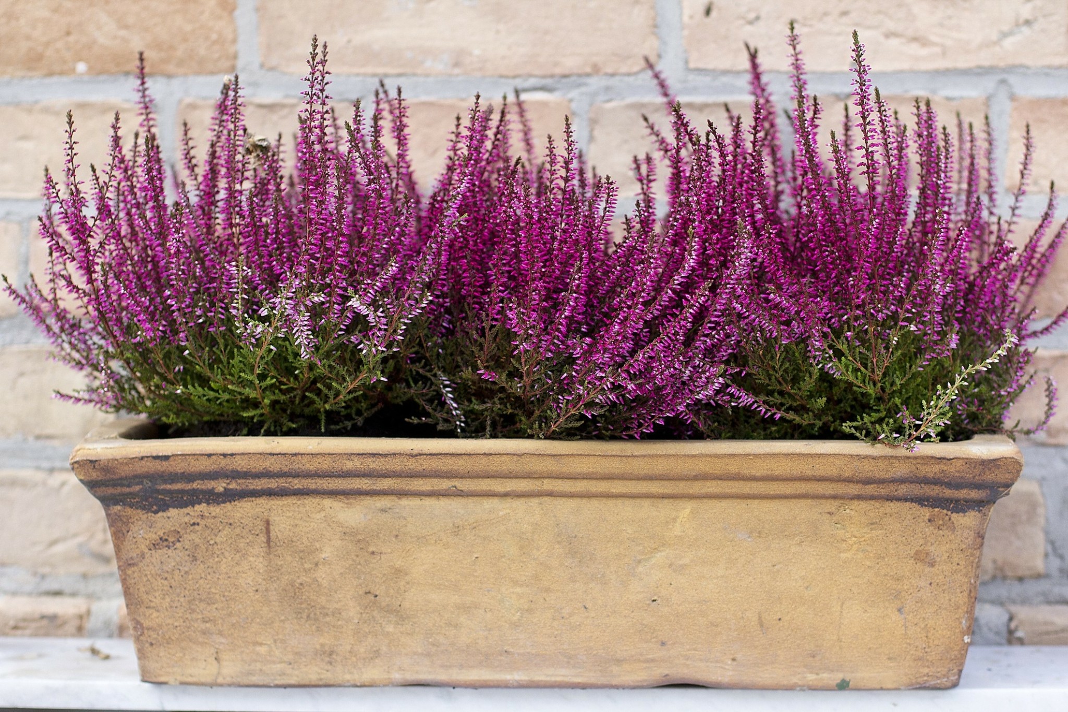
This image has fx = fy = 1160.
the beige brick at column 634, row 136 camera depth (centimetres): 70
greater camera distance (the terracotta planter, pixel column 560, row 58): pixel column 560, row 58
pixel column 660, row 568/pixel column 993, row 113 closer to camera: pixel column 660, row 568
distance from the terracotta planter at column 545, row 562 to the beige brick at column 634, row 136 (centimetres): 29
